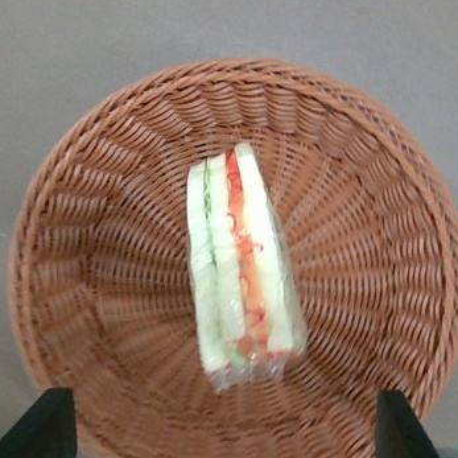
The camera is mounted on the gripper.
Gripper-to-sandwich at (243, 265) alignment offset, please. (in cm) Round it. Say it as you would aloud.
Right by zero centimetres, up by two centimetres
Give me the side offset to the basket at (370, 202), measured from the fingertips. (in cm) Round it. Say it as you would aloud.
Right by nine centimetres
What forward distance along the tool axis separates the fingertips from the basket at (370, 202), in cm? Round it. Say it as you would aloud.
Twenty-one centimetres
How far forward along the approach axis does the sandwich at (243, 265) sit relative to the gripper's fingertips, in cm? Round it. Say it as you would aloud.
Eleven centimetres
